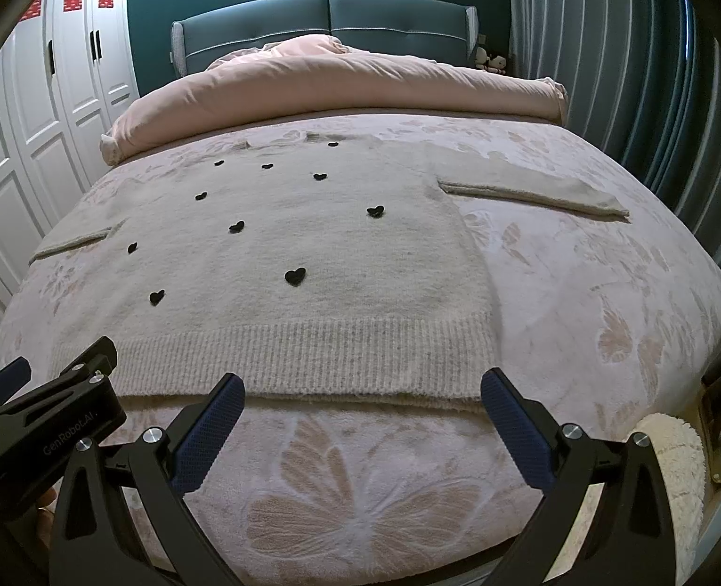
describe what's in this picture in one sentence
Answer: A cream knitted sweater with small black hearts is laid out on a bed with a pale pink butterfly-patterned cover, with black gripper jaws in the foreground.
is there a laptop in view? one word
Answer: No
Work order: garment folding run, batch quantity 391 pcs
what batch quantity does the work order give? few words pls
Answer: 391 pcs
Is distance camera to the hem located at (286, 358) smaller than 0.48 m? (Y/N)
Answer: Y
